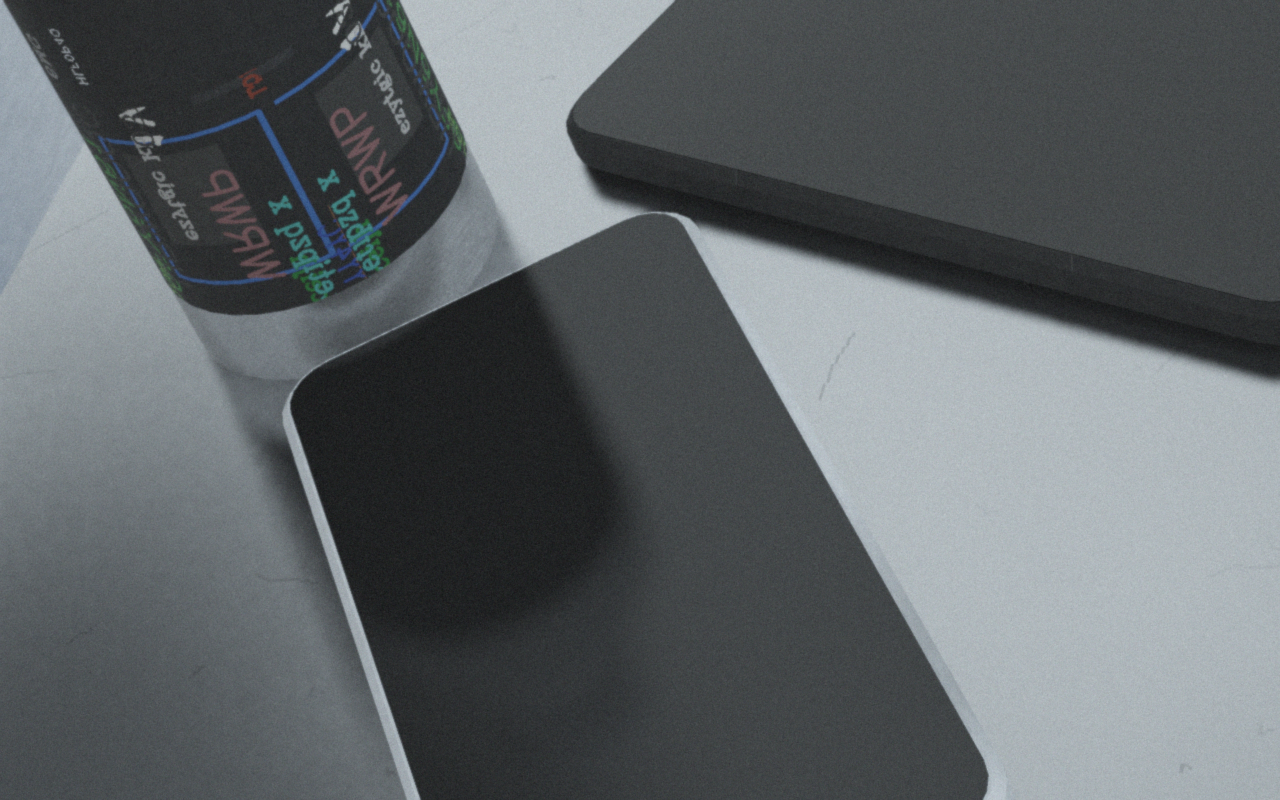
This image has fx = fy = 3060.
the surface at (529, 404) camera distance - 47.7 centimetres
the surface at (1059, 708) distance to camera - 40.6 centimetres
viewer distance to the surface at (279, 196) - 49.0 centimetres
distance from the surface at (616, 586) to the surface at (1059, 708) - 6.9 centimetres
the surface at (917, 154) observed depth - 49.0 centimetres
